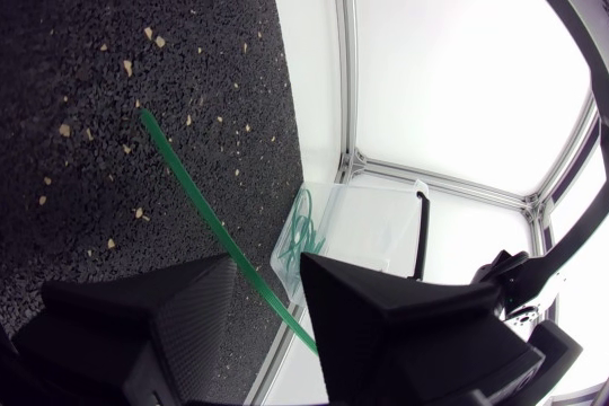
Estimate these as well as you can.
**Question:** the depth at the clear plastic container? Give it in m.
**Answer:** roughly 0.292 m

